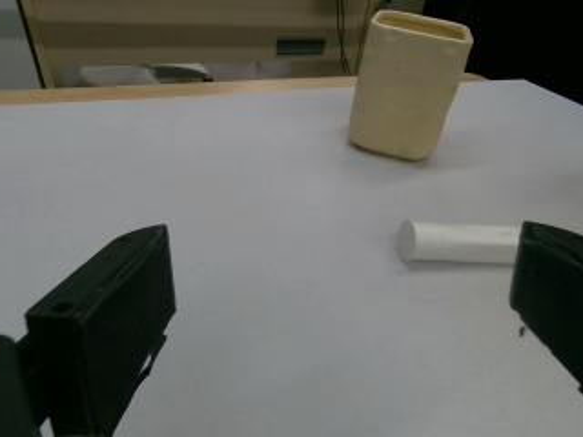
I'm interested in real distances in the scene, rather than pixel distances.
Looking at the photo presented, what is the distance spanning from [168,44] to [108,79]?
20.54 inches

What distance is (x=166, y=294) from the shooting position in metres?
0.089

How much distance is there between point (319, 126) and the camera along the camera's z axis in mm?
404

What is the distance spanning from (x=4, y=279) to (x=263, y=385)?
0.148 m

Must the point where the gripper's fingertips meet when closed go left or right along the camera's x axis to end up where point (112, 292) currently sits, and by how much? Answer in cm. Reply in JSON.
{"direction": "left", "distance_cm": 4.3}

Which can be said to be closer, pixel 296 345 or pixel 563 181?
pixel 296 345

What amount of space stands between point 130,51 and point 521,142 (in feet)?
4.186

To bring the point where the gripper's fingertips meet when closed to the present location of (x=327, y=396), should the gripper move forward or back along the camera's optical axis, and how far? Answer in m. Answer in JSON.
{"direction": "forward", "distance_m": 0.063}

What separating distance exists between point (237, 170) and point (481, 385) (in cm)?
22.4

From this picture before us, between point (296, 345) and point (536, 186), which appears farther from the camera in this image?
point (536, 186)

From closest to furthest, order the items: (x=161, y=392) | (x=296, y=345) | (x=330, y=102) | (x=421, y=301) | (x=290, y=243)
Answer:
1. (x=161, y=392)
2. (x=296, y=345)
3. (x=421, y=301)
4. (x=290, y=243)
5. (x=330, y=102)

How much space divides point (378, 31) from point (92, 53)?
1261 mm

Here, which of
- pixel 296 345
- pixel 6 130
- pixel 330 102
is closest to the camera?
pixel 296 345

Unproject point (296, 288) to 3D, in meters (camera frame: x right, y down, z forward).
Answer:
(0.003, 0.040, 0.226)

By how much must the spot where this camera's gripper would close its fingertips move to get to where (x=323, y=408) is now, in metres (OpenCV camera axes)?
(0.002, 0.076, 0.059)

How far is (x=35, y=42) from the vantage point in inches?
46.48

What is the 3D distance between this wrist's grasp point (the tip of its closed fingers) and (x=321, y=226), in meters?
0.161

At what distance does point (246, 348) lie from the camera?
192 millimetres

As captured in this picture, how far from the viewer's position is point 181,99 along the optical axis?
1.384 ft

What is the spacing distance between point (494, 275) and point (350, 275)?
9.6 cm

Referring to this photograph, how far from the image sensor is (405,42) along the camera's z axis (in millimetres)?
300

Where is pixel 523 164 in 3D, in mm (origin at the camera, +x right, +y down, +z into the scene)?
(231, -53, 387)

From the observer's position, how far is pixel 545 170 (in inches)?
15.05

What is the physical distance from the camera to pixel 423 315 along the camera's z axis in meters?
0.219

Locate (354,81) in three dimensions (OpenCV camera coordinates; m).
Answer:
(0.094, -0.206, 0.589)

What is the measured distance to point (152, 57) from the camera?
4.447ft

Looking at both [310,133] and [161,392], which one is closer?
[161,392]
